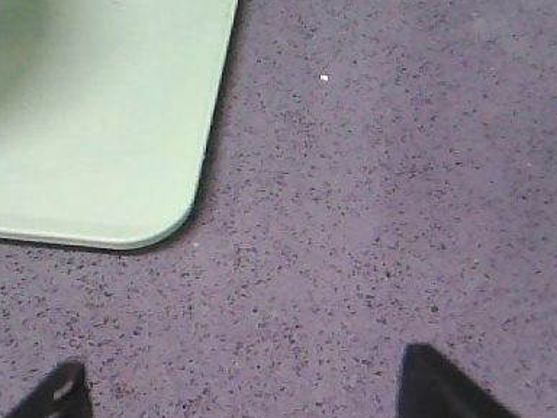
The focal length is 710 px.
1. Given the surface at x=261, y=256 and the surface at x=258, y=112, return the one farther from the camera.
The surface at x=258, y=112
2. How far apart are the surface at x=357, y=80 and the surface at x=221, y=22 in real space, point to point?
Approximately 9.8 cm
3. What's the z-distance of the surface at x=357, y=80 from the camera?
Approximately 43.4 cm
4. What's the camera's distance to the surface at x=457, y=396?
Approximately 9.6 cm
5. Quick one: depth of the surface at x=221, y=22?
Approximately 46.0 cm
